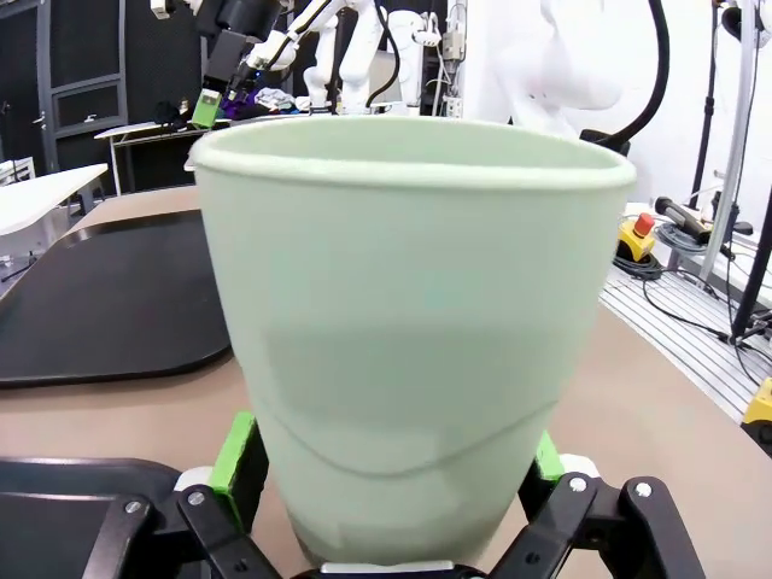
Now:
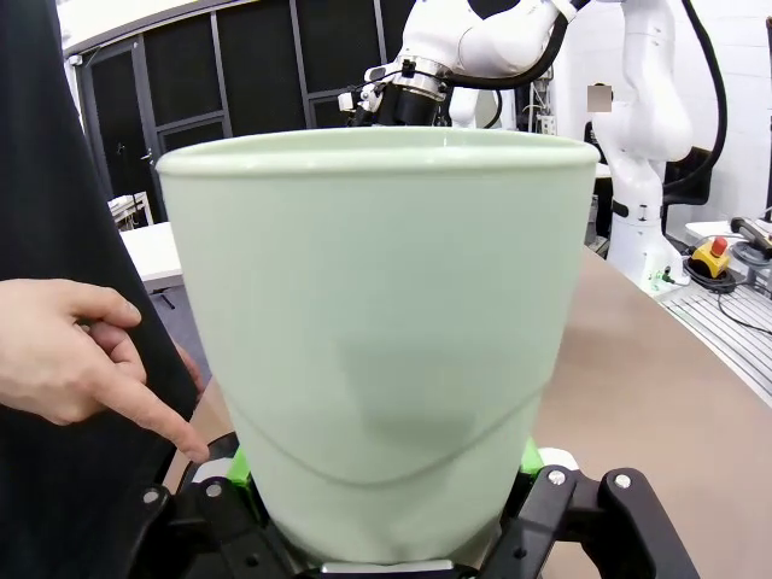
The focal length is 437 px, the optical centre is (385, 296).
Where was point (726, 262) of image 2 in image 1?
[651, 244]
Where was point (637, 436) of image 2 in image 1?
hidden
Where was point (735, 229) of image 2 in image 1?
[660, 210]
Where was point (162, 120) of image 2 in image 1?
[58, 81]
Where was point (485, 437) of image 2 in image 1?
on the gripper
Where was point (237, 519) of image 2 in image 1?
on the gripper
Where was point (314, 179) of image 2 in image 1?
moved
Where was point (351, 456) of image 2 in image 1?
moved
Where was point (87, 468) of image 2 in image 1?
out of view
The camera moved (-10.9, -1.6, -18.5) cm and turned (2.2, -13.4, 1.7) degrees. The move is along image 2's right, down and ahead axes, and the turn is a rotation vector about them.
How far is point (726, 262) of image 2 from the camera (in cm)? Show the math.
Same point in image 1: (651, 244)
Lens distortion: too large to triangulate
Estimated depth ≈ 83.7 cm
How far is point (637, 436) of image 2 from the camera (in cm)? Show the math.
Same point in image 1: hidden, so can't triangulate
Estimated depth ≈ 32.1 cm
